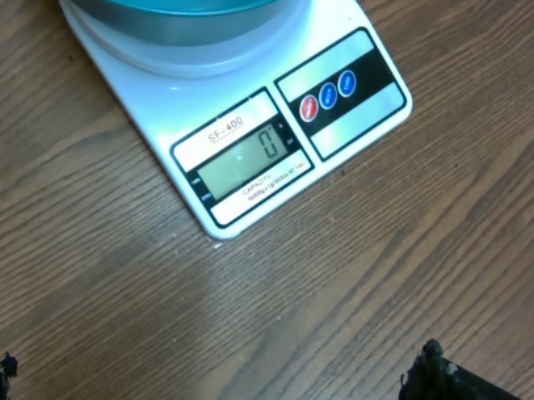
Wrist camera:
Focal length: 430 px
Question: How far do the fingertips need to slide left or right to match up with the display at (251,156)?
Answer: Right by 0.9 inches

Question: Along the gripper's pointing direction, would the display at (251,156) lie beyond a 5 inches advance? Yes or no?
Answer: Yes

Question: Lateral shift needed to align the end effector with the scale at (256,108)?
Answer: Right by 1.0 inches

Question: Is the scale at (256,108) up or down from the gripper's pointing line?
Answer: Up

